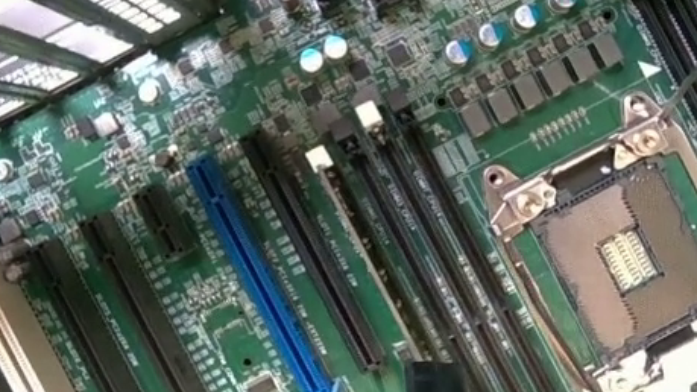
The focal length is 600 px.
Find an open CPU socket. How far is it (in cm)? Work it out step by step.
Location: (635, 259)
Endpoints: (574, 157), (695, 387)
Apparent size = √((695 - 574)² + (387 - 157)²) = 260 px
True size ≈ 8.7 cm
Distance from the camera = focal length × true size / apparent size = 600 × 8.7 / 260 = 20.1 cm
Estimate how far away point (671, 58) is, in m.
0.206
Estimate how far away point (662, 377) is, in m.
0.203
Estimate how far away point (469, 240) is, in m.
0.204
